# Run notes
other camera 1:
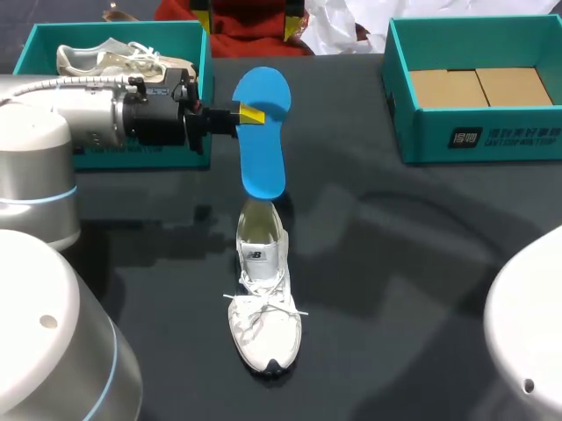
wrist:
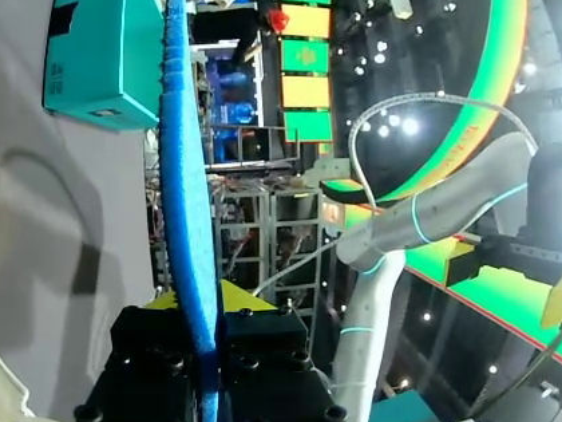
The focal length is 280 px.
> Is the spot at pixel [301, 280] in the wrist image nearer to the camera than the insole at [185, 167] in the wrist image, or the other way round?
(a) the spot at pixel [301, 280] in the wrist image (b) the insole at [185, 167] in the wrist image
(b)
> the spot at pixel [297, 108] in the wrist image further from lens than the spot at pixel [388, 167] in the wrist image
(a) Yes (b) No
(a)
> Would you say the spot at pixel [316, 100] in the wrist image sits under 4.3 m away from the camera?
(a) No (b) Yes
(a)
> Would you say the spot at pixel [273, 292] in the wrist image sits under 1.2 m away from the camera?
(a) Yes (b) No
(b)
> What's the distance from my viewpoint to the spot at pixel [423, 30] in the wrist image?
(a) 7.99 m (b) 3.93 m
(b)
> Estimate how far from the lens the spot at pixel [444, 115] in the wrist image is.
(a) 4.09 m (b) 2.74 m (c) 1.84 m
(a)
